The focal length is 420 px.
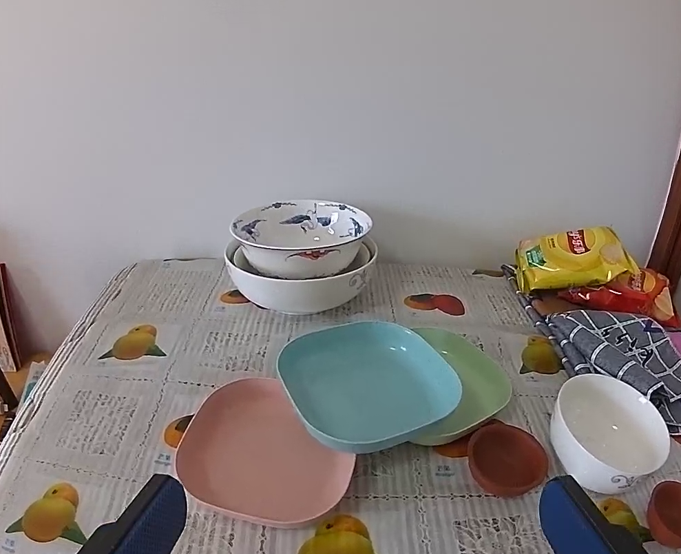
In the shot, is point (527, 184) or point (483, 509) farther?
point (527, 184)

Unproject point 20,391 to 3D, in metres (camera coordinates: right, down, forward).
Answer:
(-0.598, 0.175, 0.599)

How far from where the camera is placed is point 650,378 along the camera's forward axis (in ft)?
1.089

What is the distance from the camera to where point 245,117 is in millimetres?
582

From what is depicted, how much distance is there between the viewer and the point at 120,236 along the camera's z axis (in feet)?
2.110

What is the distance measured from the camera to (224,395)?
0.362 meters

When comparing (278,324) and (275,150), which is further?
(275,150)

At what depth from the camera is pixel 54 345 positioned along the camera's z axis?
28.36 inches

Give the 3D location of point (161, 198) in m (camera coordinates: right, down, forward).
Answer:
(-0.281, -0.134, 0.624)

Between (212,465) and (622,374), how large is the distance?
40.3 cm

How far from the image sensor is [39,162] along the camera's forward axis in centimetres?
57.3

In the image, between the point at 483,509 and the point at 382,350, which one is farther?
the point at 382,350

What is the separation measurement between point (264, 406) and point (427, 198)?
0.418m

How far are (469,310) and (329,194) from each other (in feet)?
0.879

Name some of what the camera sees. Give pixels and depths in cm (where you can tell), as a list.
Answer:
- pink plate (262, 455): 32.4 cm
- brown saucer (507, 458): 31.4 cm
- blue-patterned bowl (303, 238)
- larger white bowl (299, 286): 46.7 cm
- blue plate (368, 386): 36.7 cm
- green plate (472, 386)

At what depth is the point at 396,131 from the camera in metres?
0.599

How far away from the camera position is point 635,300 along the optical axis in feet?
1.689

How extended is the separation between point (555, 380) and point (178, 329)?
45.3cm
